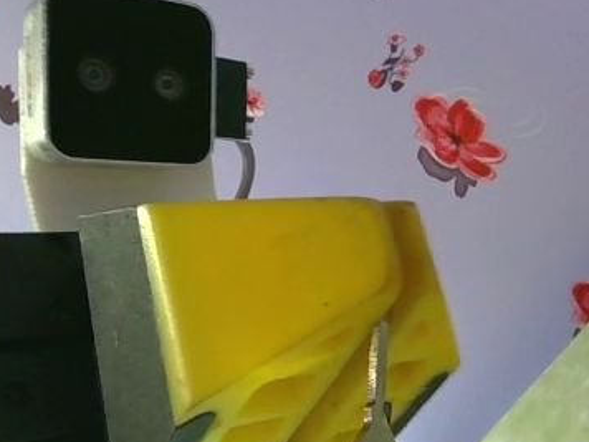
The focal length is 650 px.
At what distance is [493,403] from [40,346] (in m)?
0.665

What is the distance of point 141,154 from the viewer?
16.7 cm

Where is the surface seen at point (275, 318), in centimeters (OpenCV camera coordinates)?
(-0.2, 1.3, 8.9)

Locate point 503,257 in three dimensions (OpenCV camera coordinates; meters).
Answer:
(0.236, 0.041, 0.707)

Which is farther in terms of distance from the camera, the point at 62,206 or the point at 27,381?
the point at 62,206

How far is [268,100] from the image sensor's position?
0.698 metres

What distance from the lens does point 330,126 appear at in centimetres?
70.0

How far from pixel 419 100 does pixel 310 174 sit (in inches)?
5.67

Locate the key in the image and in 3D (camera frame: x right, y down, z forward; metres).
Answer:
(374, 429), at (0.012, 0.030, 0.091)

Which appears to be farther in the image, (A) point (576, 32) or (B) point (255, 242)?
(A) point (576, 32)

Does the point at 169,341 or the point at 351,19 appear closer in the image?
the point at 169,341

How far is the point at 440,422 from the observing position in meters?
0.714

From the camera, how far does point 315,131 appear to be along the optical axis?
0.700 metres

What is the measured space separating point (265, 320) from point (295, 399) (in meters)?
0.018

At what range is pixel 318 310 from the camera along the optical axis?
3.46 inches

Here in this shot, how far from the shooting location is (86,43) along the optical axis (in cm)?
15.9

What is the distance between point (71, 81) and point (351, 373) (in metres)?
0.100

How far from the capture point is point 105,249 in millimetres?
114
